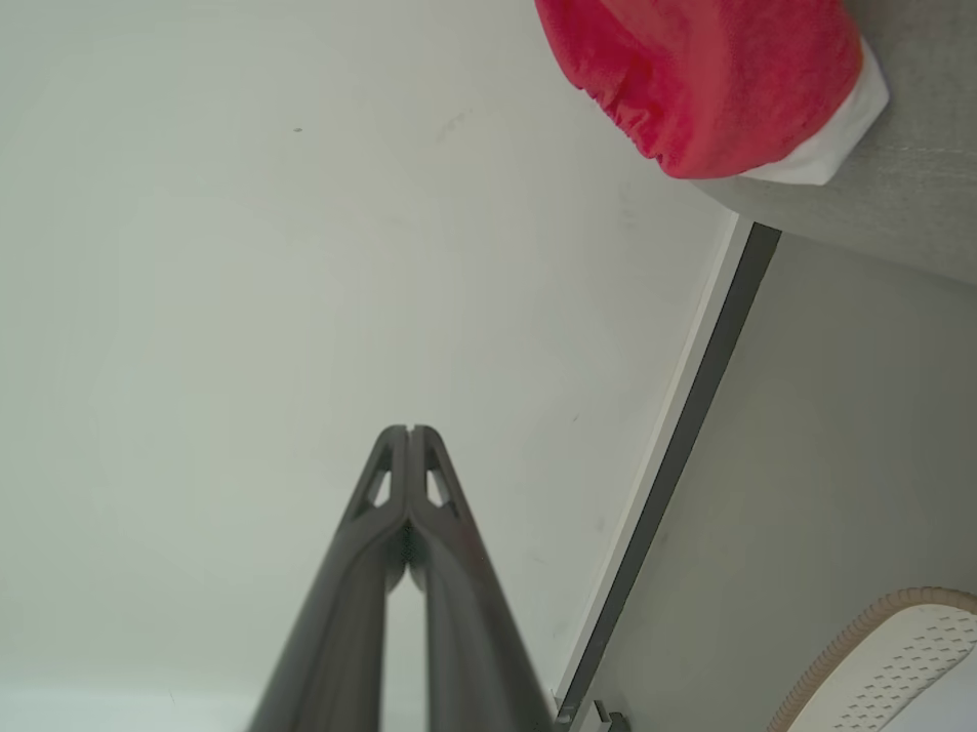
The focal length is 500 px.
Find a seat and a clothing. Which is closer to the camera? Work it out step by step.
Seat: at (961, 184), depth ≈ 15.6 cm
Clothing: at (703, 83), depth ≈ 18.5 cm
Depths: 15.6 < 18.5
Closer: seat
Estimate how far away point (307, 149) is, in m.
0.546
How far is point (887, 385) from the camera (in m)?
0.477
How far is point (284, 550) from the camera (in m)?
0.804
